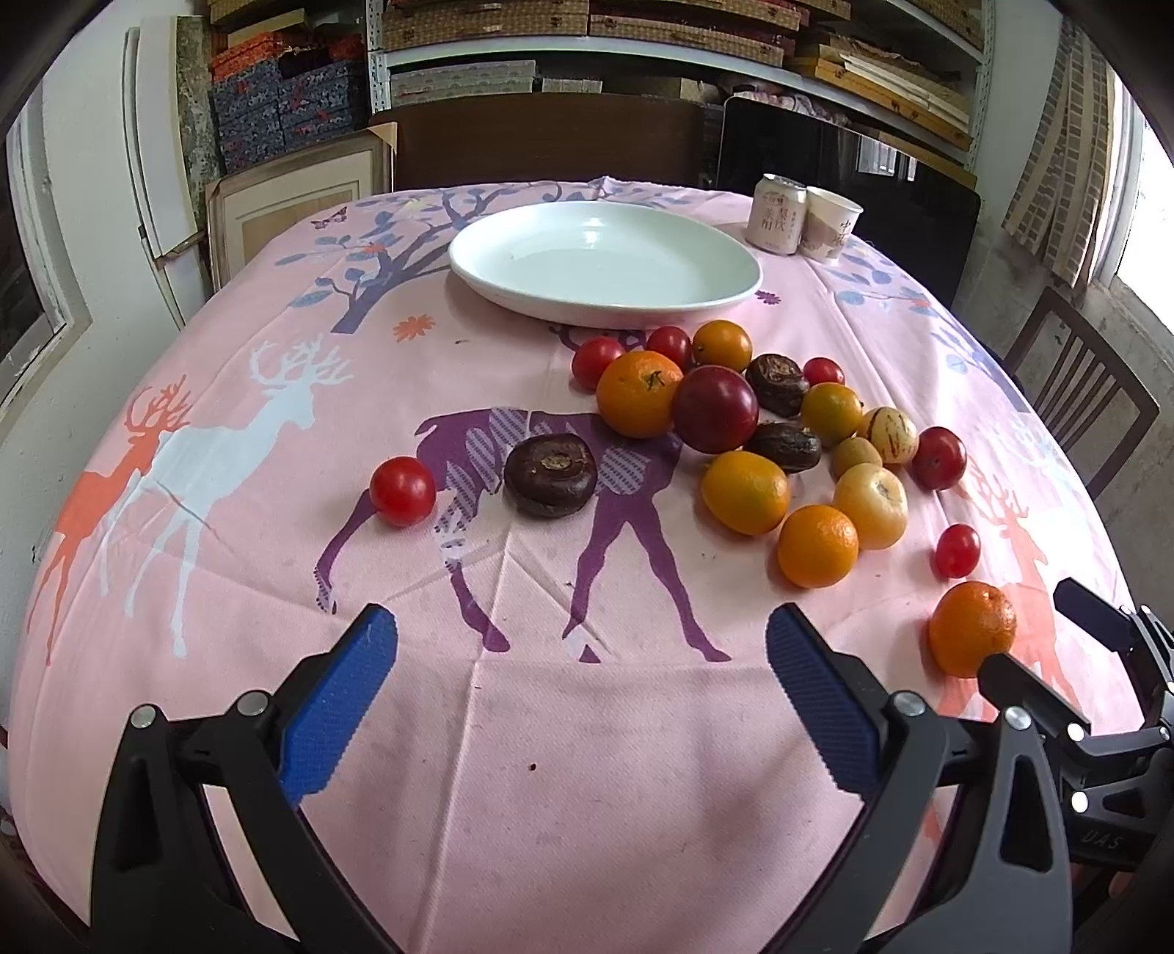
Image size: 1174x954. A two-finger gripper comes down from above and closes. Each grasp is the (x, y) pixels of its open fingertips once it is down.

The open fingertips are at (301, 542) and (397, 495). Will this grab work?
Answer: No

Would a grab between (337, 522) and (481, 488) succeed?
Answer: Yes

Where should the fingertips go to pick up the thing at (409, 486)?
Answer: [[357, 525], [458, 479]]

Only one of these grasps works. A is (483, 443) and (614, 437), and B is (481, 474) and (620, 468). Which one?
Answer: B

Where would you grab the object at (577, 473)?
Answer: [[483, 484], [620, 482]]

